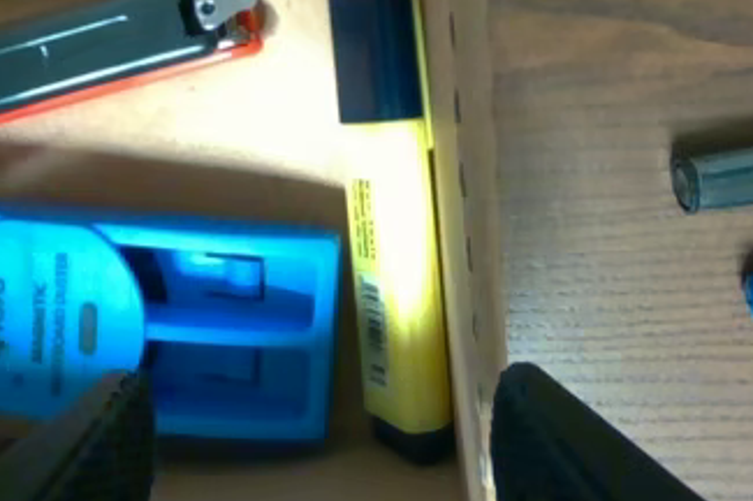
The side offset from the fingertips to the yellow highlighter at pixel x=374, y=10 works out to 1.3 centimeters right.
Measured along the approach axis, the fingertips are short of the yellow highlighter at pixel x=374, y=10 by 10.6 centimeters.
